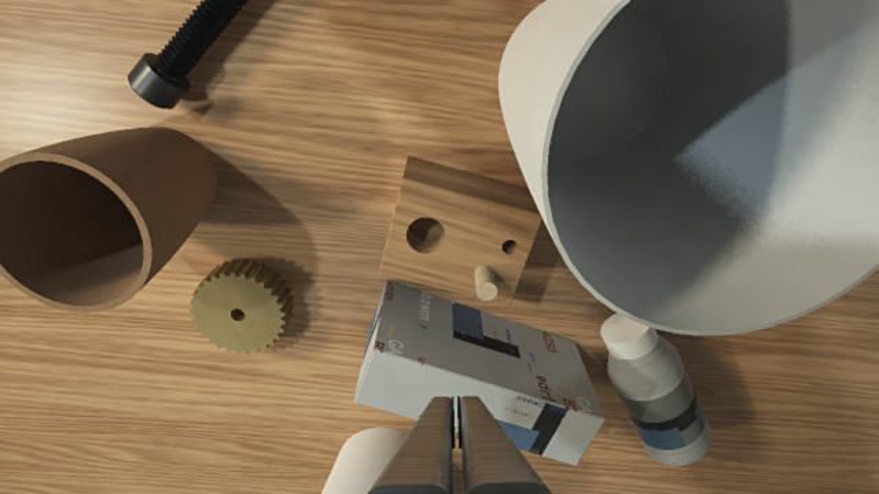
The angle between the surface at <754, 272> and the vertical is 1 deg.
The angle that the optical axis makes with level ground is 66 deg.
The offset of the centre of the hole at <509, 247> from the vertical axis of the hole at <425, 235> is 43 mm.
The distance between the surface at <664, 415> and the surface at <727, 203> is 166 mm.
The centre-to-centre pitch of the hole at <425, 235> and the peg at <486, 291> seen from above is 37 mm.
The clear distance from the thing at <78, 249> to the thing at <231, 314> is 28 mm.
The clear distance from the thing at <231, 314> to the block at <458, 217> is 68 mm.
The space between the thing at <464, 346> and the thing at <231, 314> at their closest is 50 mm.
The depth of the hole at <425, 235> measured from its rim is 18 mm.
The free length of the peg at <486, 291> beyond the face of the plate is 19 mm.
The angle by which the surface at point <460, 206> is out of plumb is 90 deg.
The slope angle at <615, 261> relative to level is 89 deg.
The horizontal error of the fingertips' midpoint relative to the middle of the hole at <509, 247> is 32 mm.
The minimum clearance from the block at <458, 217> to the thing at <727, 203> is 17 mm.
